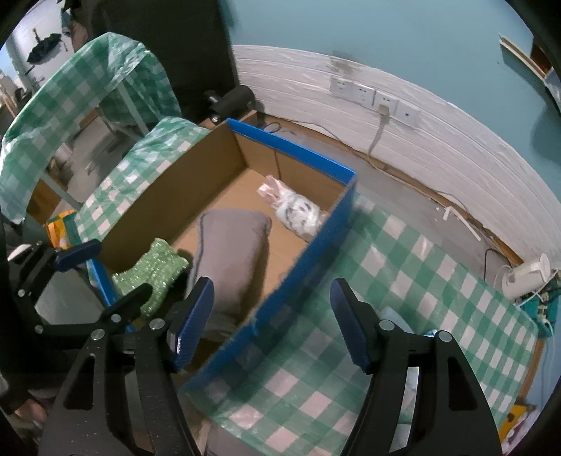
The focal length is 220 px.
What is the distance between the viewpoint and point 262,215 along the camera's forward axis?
33.4 cm

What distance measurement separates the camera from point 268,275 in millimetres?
298

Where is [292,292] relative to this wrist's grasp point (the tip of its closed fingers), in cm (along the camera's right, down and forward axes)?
(2.6, 4.9, 14.7)

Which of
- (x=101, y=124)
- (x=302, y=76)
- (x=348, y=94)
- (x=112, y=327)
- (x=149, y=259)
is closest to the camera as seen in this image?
(x=112, y=327)

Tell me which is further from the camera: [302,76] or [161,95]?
[302,76]

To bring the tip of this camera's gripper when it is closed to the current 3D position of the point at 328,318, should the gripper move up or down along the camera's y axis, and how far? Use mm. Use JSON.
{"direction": "down", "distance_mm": 83}

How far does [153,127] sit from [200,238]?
20.83 inches

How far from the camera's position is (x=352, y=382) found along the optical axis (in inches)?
8.77

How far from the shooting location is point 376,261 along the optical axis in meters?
0.285

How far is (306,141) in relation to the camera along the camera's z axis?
94.7 cm

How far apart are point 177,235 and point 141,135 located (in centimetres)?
65.7

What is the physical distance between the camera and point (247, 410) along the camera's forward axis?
207mm

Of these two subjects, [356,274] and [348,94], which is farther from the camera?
[348,94]

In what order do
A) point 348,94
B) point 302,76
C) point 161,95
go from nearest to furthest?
point 161,95 < point 348,94 < point 302,76

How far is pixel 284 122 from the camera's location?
3.219 ft

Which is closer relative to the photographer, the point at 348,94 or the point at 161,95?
the point at 161,95

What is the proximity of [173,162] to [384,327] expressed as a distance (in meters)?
0.314

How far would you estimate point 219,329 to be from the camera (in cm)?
21.0

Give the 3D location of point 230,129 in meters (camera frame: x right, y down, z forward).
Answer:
(-0.068, -0.161, 0.329)

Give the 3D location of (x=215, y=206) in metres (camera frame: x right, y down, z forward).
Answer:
(-0.099, -0.037, 0.372)

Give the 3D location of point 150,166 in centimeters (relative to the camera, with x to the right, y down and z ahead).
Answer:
(-30.0, -15.2, 46.3)

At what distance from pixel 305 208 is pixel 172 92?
540 millimetres

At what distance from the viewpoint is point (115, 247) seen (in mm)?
265

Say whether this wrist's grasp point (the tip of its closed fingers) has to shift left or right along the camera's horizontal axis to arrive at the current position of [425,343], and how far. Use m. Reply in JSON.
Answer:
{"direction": "right", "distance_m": 0.062}

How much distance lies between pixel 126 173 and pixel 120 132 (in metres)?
1.232

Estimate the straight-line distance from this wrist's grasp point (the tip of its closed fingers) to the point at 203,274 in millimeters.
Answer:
167

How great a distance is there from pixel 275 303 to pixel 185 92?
3.034 ft
